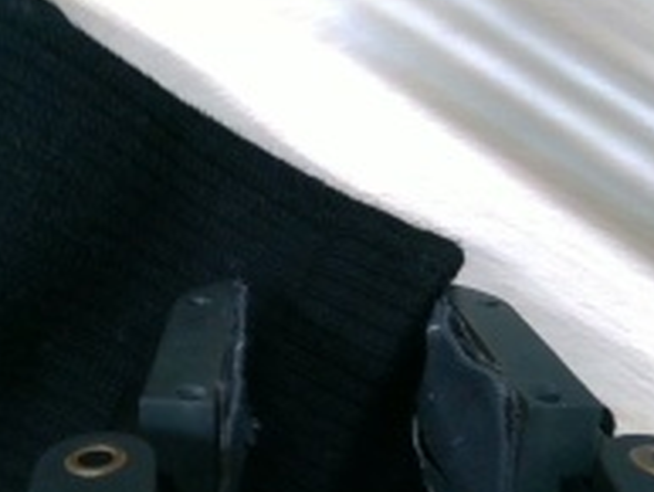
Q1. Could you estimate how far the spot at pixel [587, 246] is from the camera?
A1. That's 0.124 m.

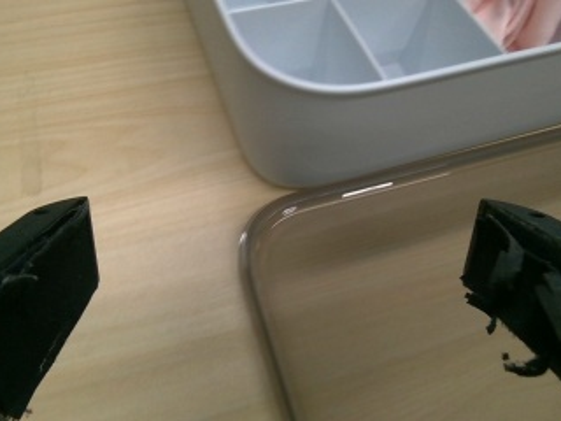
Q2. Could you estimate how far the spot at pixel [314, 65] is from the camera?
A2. That's 0.217 m.

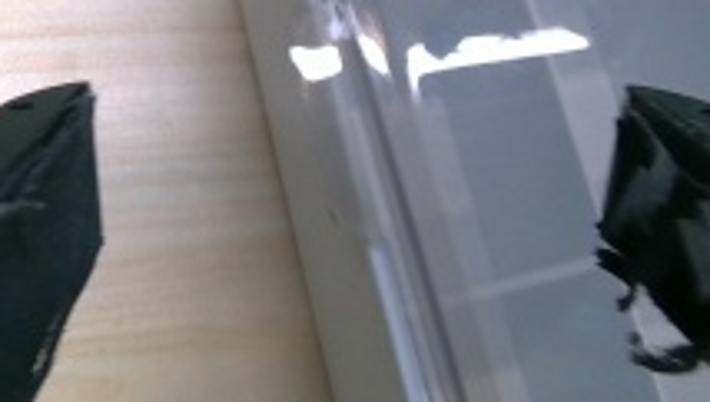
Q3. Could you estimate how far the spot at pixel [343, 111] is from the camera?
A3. That's 0.126 m.

